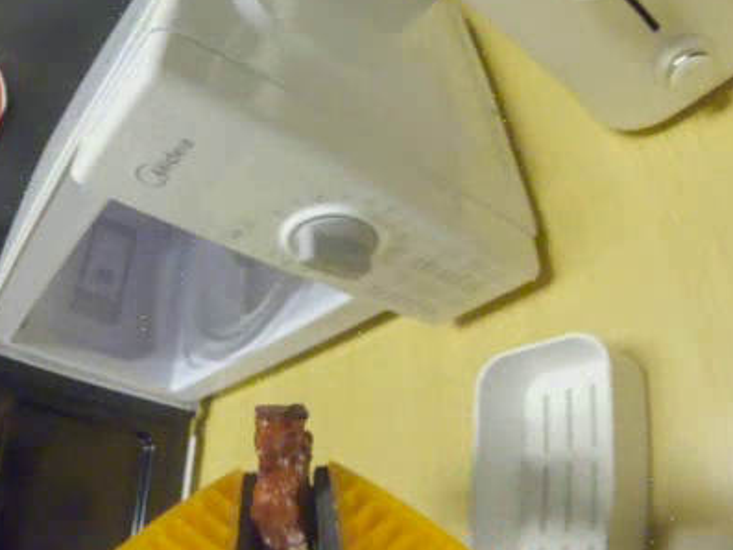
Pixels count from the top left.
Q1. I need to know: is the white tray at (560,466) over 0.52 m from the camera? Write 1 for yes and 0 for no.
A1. 0

